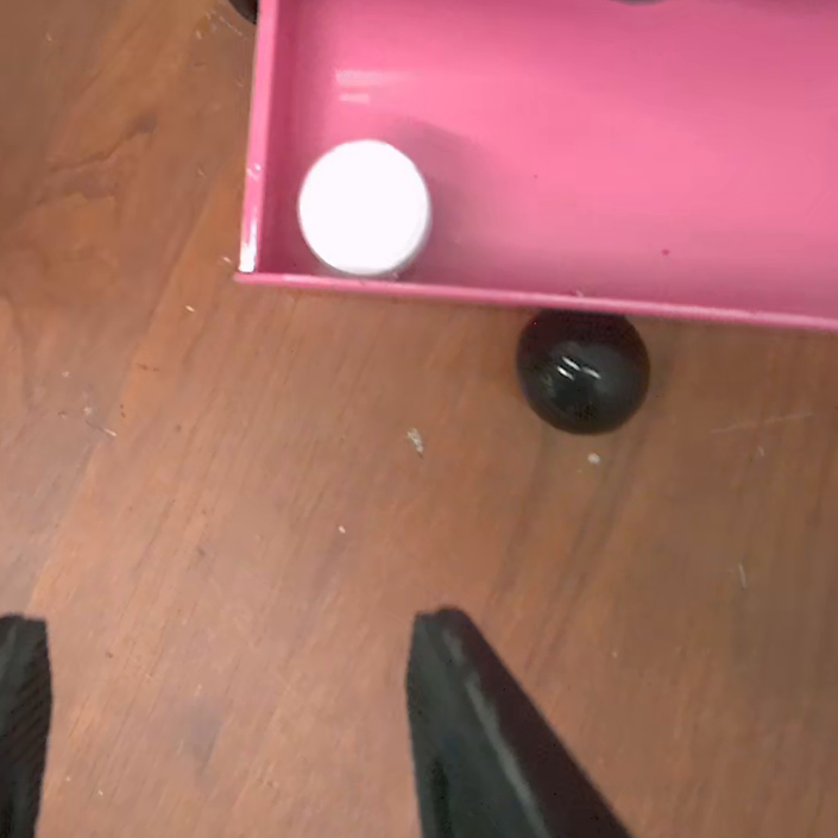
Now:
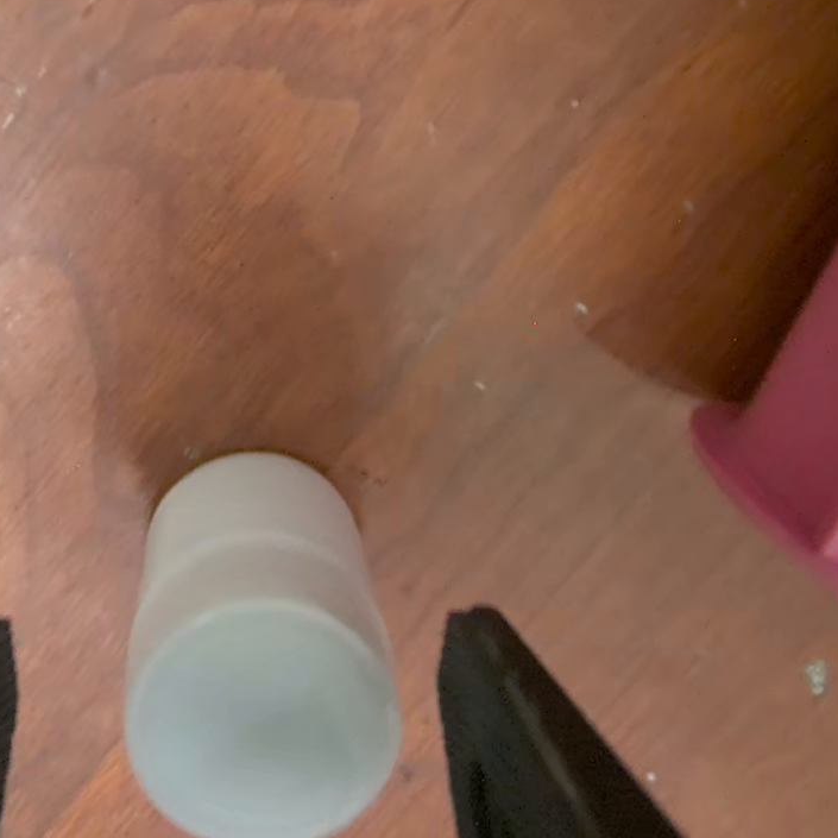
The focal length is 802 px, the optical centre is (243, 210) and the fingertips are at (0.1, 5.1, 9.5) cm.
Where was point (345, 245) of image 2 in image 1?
[117, 258]
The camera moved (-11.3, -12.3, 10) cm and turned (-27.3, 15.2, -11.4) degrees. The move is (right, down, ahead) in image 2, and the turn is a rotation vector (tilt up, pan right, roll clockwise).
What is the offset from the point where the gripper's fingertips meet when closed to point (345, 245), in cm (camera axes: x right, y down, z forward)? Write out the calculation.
In image 1: (117, 258)
Lens distortion: small
With the camera's turn undone = (117, 258) rotated by (27.3, -15.2, 11.4) degrees = (-111, -216)
Disparity in y = -216 - 245 = -461 px
Pixels from centre = -216 - 210 = -426 px
Depth = (focal length · move down - pixels from centre · move ahead) / disparity = (802 · (-12.3) - (-426) · 10) / (-461) = (-9864.6 - (-4260)) / (-461) = -5604.6 / (-461) = 12.2 cm
Right of the camera = (x - centre x) · depth / focal length = (345 - 243) · 12.2 / 802 = 1.6 cm
Down from the camera = (y - centre y) · depth / focal length = (245 - 210) · 12.2 / 802 = 0.5 cm
Offset = (right, down, depth) - fingertips = (1.6, 0.5, 12.2) - (0.1, 5.1, 9.5) = (1.5, -4.6, 2.7) cm
Between the fingers? no
